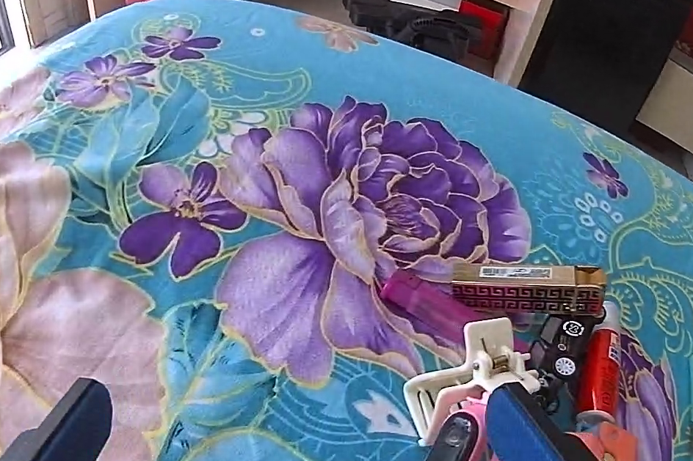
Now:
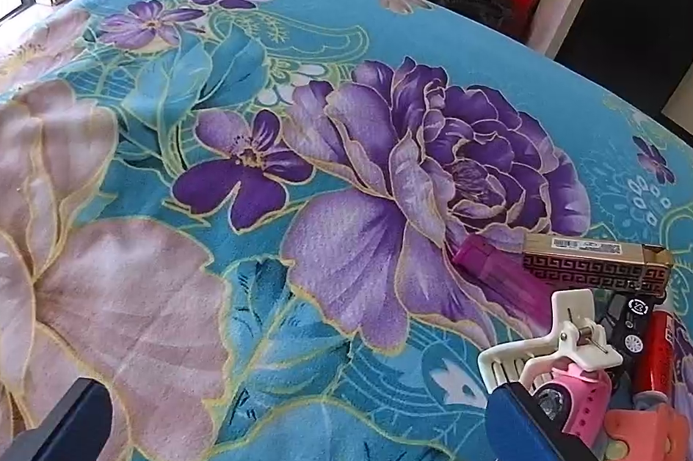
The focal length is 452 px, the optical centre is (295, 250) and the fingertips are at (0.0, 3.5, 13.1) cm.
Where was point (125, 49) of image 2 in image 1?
[81, 107]
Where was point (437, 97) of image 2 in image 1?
[375, 135]
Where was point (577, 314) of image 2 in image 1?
[492, 344]
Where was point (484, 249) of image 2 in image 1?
[410, 283]
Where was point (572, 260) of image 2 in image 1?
[501, 288]
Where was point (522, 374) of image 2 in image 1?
[438, 403]
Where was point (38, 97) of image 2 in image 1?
[1, 158]
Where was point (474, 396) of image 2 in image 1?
[398, 424]
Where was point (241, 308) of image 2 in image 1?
[177, 349]
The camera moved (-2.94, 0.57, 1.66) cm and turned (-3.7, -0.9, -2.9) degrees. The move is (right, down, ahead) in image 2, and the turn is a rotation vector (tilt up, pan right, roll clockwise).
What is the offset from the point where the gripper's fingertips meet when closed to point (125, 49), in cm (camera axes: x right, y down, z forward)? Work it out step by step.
Match in image 1: (81, 107)
Lens distortion: too large to triangulate
Depth by eye ≈ 26.0 cm
Right of the camera ≈ -11.1 cm
Down from the camera ≈ -13.2 cm
Offset = (right, down, depth) − fingertips = (-11.1, -13.2, 26.0) − (0.0, 3.5, 13.1) = (-11.1, -16.7, 12.9) cm
Is that point where the fingertips would close? no
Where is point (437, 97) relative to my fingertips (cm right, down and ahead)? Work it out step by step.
Match in image 1: (375, 135)
Lens distortion: too large to triangulate
Depth by eye ≈ 27.2 cm
Right of the camera ≈ 9.3 cm
Down from the camera ≈ -10.0 cm
Offset = (right, down, depth) − fingertips = (9.3, -10.0, 27.2) − (0.0, 3.5, 13.1) = (9.3, -13.5, 14.1) cm
Is that point where the fingertips would close? no
